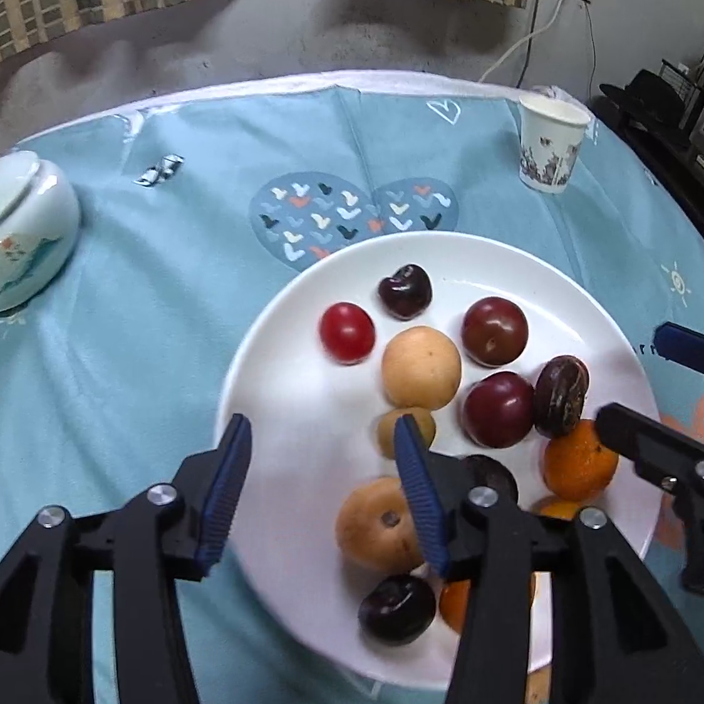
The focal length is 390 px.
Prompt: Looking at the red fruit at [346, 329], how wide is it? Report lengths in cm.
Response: 2.8 cm

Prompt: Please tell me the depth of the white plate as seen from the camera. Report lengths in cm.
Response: 19.8 cm

